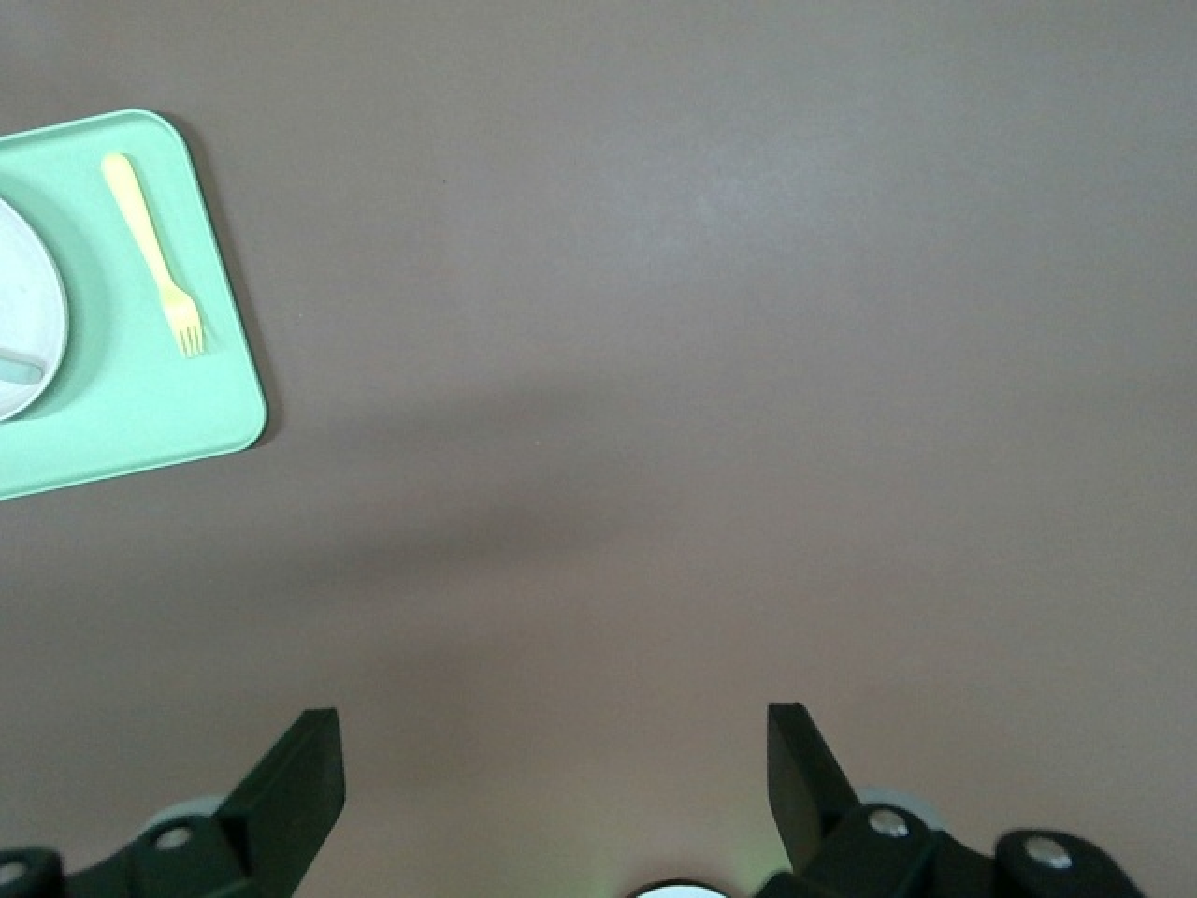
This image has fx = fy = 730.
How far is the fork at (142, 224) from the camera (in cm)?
53.2
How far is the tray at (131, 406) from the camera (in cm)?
55.6
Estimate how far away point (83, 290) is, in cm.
56.5
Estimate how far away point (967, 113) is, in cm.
53.7
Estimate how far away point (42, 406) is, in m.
0.58
